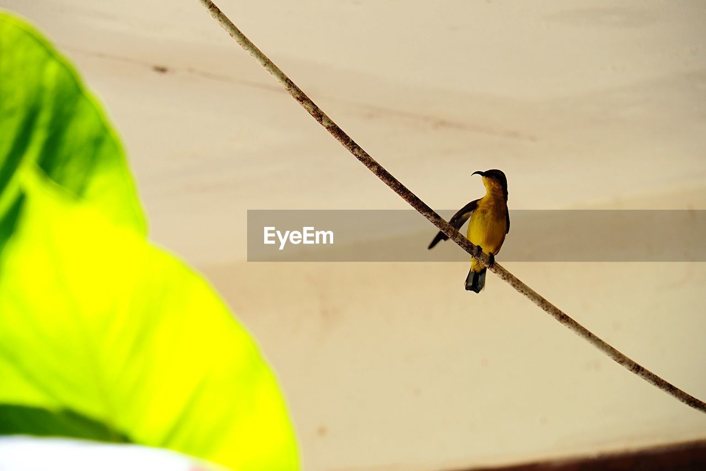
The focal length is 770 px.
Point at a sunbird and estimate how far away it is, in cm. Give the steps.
Position in the image: (483, 223)
Opposite edges: (469, 290), (496, 170)
Size in pixels = sqrt((496 - 469)^2 + (290 - 170)^2) = 123 px
Real size: about 9.2 cm
Depth = focal length * real size / size in pixels = 770 * 9.2 / 123 = 57.6 cm
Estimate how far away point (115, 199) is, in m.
0.310
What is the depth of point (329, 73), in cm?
85.3
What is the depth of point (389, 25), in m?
0.784
